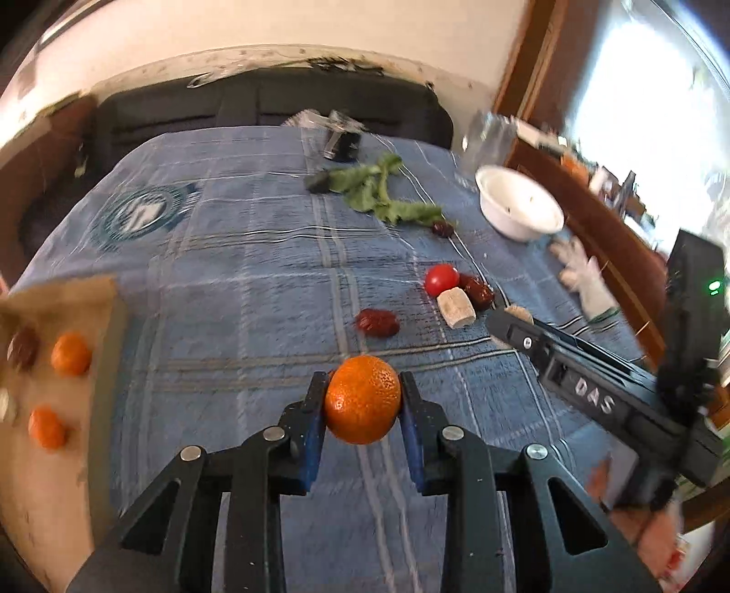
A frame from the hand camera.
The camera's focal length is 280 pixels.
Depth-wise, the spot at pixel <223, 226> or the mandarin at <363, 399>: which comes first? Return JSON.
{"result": "mandarin at <363, 399>"}

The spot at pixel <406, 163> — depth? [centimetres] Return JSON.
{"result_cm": 45.1}

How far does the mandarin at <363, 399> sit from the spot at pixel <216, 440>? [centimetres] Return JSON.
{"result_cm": 10.8}

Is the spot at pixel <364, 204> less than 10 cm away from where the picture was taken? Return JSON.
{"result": false}

